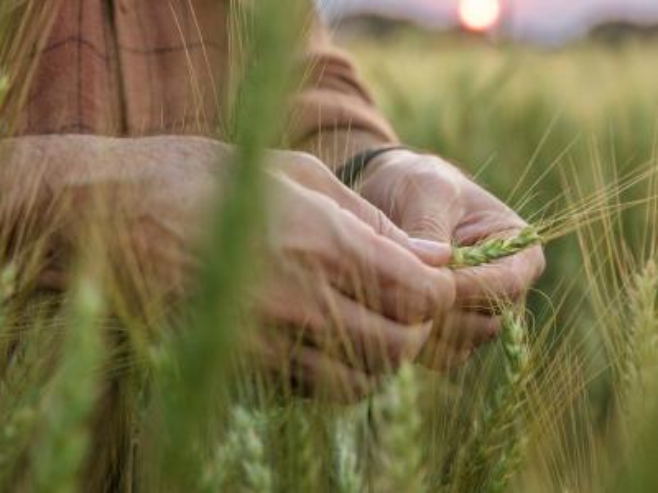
Q: In the actual world, the spot at (436, 179) is how far from the spot at (178, 271)? In centimetres, please.
A: 24.0 centimetres
Q: Camera-to-green wheat ear at (495, 248) range? In centimetres, please.
A: 74.7 centimetres
Q: Work out whether the spot at (178, 271) or the spot at (150, 64) is the more distant one.
A: the spot at (150, 64)
Q: Guess how far the spot at (104, 13) is from the lens. In centimetres, please.
A: 99.2 centimetres
Q: If I'm looking through this camera, how far away is the spot at (436, 179)? In centimetres, please.
A: 95.0 centimetres
